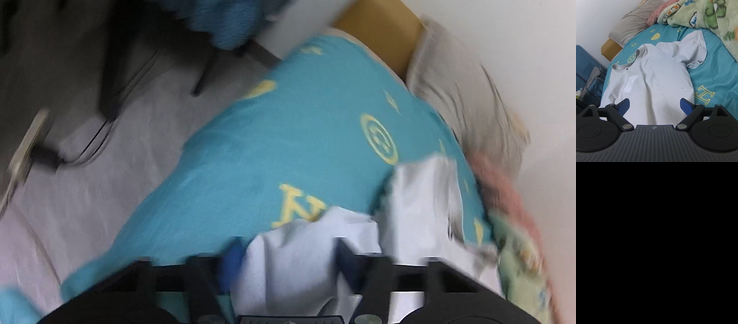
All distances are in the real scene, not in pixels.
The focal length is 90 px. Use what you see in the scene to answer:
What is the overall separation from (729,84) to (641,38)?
0.668 meters

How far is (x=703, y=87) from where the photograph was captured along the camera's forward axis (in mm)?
203

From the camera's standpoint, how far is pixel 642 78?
33.6cm

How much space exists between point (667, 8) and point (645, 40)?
256 mm

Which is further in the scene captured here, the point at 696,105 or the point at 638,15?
the point at 638,15

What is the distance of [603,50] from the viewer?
3.146 feet

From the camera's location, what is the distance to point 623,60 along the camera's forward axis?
1.990 ft

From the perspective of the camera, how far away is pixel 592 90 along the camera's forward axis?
2.707 feet

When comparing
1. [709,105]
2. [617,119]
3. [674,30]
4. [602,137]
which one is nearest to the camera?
[602,137]

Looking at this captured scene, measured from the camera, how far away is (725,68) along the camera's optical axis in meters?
0.193

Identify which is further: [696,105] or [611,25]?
[611,25]

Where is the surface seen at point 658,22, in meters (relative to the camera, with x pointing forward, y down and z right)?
(0.533, -0.386, 0.014)

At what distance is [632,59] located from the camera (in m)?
0.527

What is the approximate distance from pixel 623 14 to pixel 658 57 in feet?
3.174

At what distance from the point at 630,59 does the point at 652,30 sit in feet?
1.000

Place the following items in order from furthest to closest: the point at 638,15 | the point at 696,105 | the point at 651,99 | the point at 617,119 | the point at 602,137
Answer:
the point at 638,15 > the point at 651,99 > the point at 696,105 > the point at 617,119 > the point at 602,137

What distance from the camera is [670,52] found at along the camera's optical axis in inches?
12.30

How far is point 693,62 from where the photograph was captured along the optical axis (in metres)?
0.258

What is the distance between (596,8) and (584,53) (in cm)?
63.5

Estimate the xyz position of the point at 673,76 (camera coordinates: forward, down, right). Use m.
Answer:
(0.248, -0.011, 0.043)

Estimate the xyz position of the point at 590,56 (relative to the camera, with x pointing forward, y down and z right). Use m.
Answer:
(1.034, -0.331, -0.932)

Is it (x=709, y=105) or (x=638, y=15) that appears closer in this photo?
(x=709, y=105)

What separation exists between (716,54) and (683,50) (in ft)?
0.377
